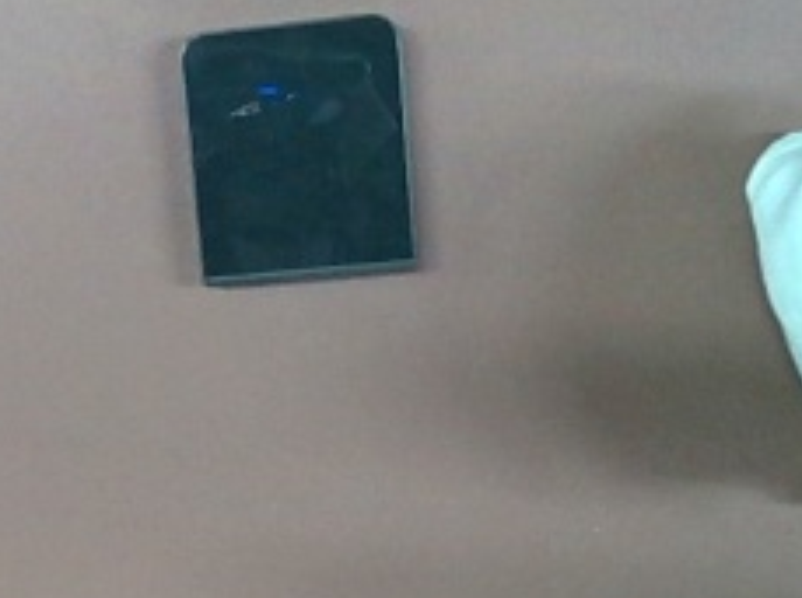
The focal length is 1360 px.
Let's figure out how wide the black phone is.
=> About 7.1cm.
